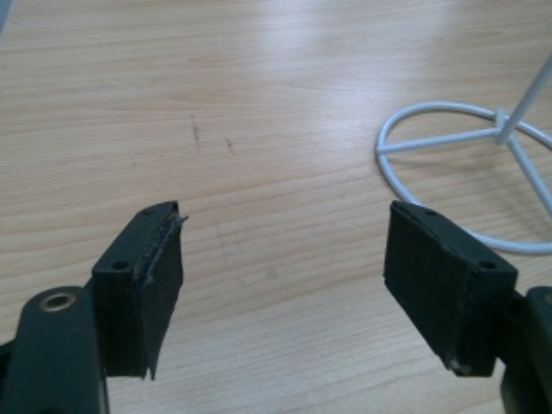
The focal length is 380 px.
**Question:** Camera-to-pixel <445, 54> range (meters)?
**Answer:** 0.365

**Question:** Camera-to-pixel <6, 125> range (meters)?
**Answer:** 0.247

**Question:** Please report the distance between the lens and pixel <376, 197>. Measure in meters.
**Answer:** 0.232

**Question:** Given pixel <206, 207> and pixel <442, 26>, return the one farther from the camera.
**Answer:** pixel <442, 26>

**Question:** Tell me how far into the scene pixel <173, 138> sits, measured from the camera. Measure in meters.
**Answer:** 0.252

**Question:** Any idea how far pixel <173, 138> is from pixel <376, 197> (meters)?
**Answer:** 0.139

